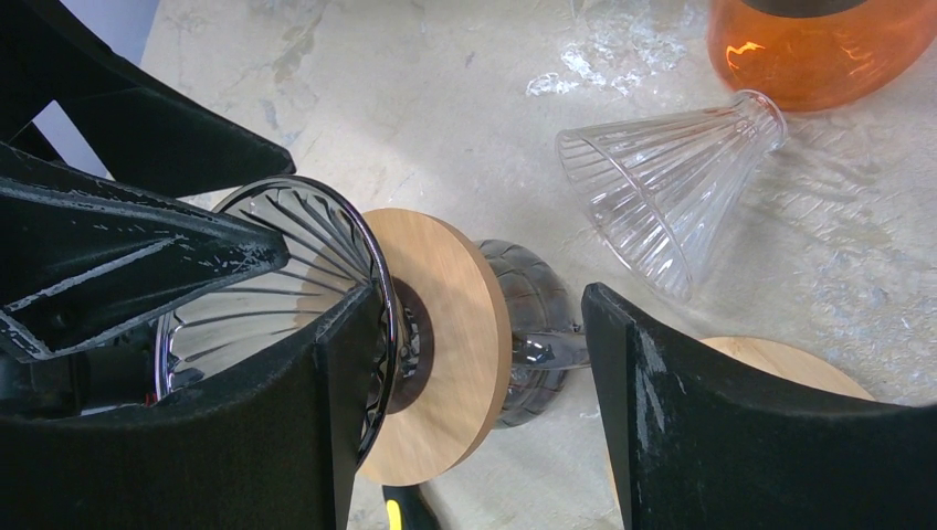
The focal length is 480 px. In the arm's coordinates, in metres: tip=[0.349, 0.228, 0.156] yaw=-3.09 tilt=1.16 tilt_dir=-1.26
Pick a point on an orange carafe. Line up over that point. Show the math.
Orange carafe: pixel (814, 52)
Where the gripper would land: (548, 370)
Error right in the picture: about 0.111 m
Error up in the picture: about 0.111 m
Picture right, in the arm's axes = (cos(yaw), sin(yaw)) = (cos(-3.09), sin(-3.09)) = (-0.999, -0.052)
Picture up, in the arm's axes = (-sin(yaw), cos(yaw)) = (0.052, -0.999)
Move = error right * picture right + error up * picture up = 0.111 * (-0.999, -0.052) + 0.111 * (0.052, -0.999) = (-0.105, -0.117) m
Goal = tip + move = (0.349, 0.228) + (-0.105, -0.117) = (0.244, 0.111) m
Length of the move = sqrt((-0.105)^2 + (-0.117)^2) = 0.157 m
Lined up to begin with (within 0.02 m)? 0.157 >= 0.02, so no
